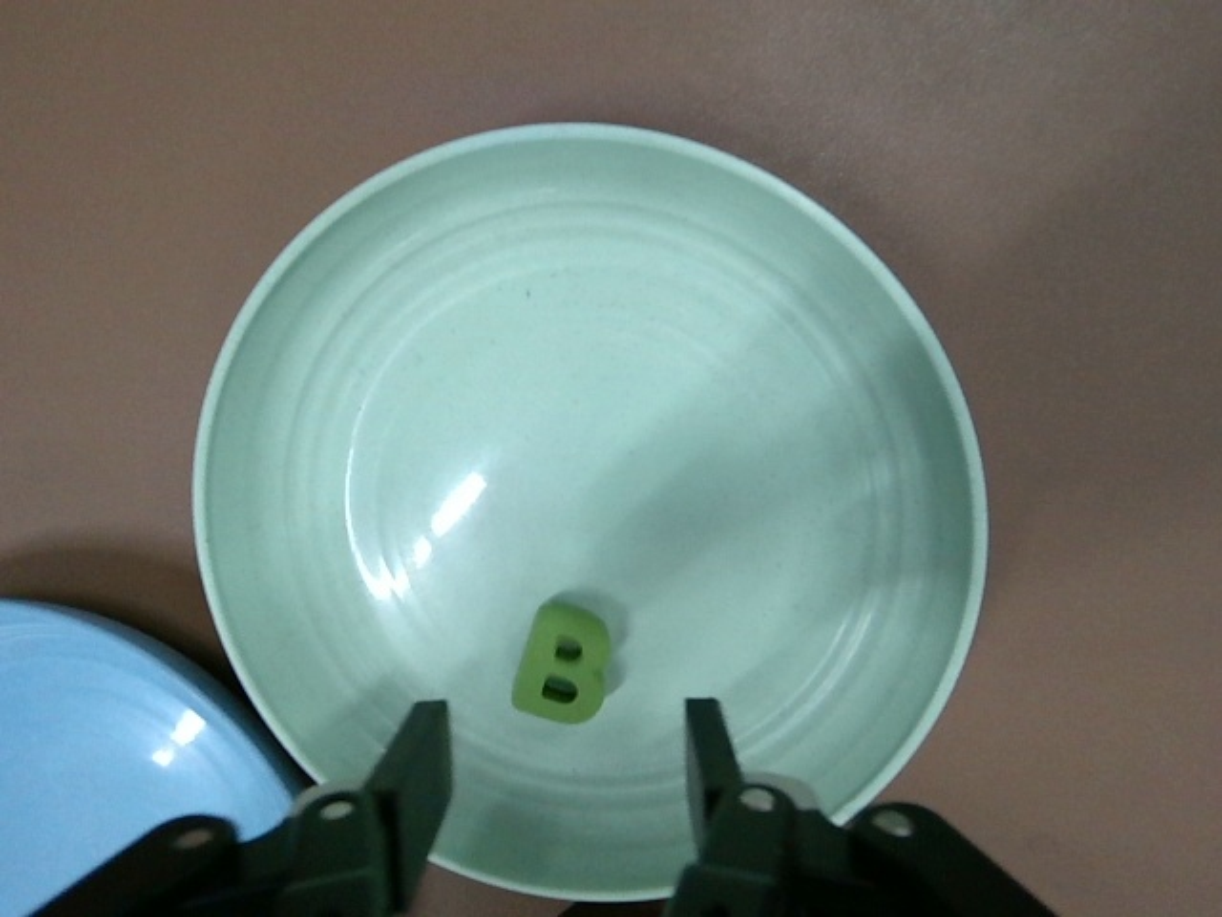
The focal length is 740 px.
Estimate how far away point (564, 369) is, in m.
0.197
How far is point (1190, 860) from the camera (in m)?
0.207
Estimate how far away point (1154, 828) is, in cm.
20.7
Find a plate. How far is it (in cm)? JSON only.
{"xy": [583, 367], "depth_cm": 19.6}
